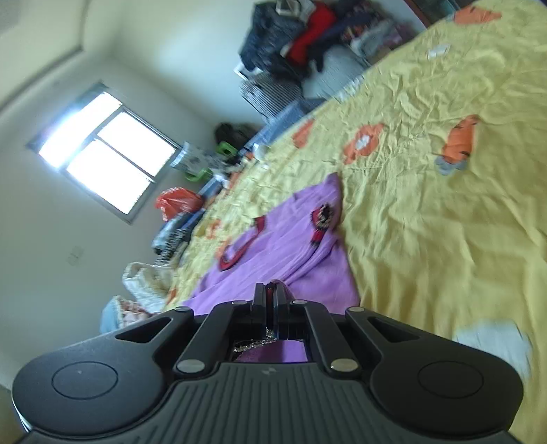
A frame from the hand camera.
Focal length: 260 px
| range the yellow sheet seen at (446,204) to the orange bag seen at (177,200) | 70.7 inches |
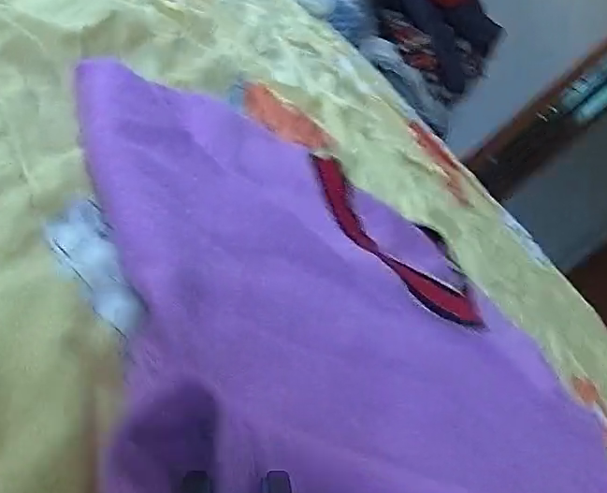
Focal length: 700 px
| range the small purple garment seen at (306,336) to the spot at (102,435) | 4.5 inches |
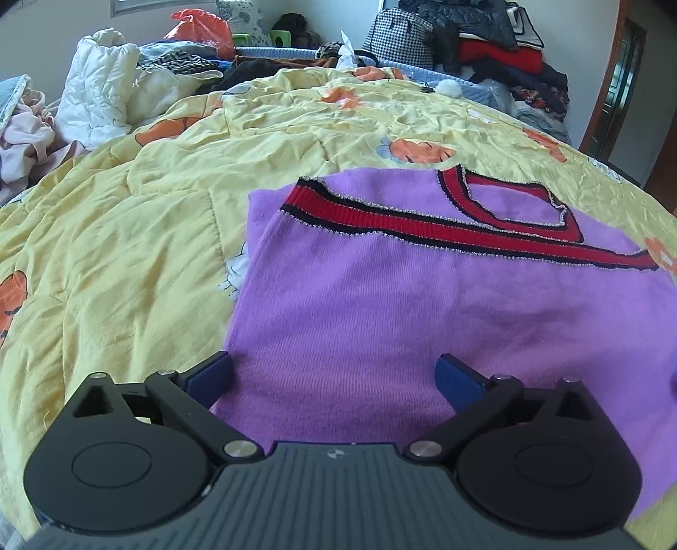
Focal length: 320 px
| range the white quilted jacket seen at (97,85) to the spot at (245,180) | 15.3 inches |
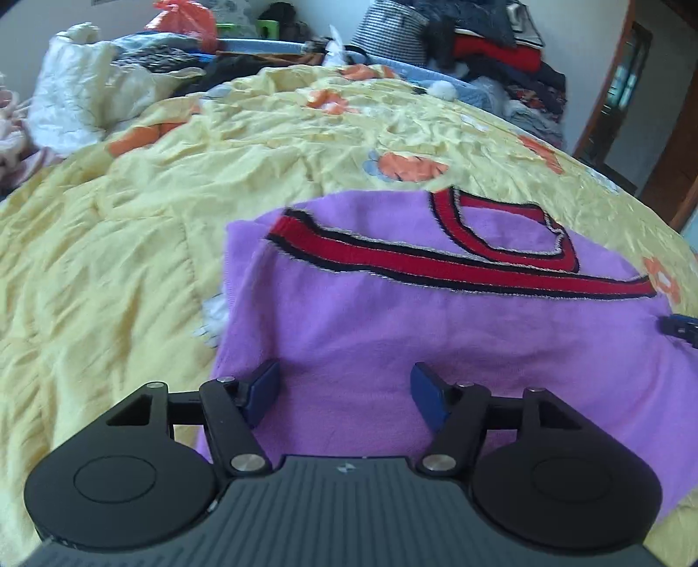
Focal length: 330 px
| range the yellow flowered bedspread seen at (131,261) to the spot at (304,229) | 4.9 inches |
